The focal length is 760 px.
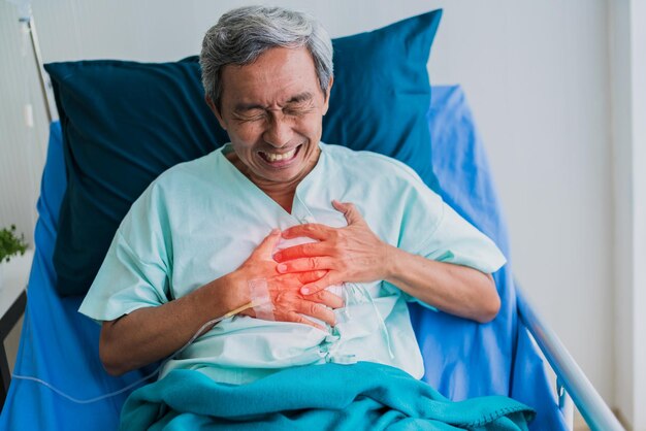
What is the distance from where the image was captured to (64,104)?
185 centimetres

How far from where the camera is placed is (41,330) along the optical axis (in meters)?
1.72

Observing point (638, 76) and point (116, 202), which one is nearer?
point (116, 202)

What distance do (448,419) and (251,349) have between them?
1.25 feet

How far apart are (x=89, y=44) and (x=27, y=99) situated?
25 cm

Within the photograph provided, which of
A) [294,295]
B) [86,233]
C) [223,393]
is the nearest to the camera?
[223,393]

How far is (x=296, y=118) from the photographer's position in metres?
1.46

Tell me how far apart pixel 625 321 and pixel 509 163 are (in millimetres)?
608

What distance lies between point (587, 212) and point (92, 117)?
1.48 m

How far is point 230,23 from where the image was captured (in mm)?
1411

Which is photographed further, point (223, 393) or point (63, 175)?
point (63, 175)

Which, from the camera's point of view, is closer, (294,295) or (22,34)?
(294,295)

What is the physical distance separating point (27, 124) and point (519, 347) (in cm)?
148

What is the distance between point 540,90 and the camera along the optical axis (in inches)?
89.1

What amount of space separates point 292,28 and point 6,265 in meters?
1.35

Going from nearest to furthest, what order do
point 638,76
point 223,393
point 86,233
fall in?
point 223,393, point 86,233, point 638,76

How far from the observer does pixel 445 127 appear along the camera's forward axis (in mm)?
1973

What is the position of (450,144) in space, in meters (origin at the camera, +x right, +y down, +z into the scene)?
(0.33, -0.18, 1.96)

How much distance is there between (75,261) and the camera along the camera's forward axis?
176 cm

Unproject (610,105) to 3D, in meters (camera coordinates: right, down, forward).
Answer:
(0.85, -0.33, 2.26)

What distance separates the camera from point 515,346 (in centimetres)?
167

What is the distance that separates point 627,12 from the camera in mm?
2090

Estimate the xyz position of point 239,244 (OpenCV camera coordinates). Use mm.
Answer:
(-167, 59, 1532)
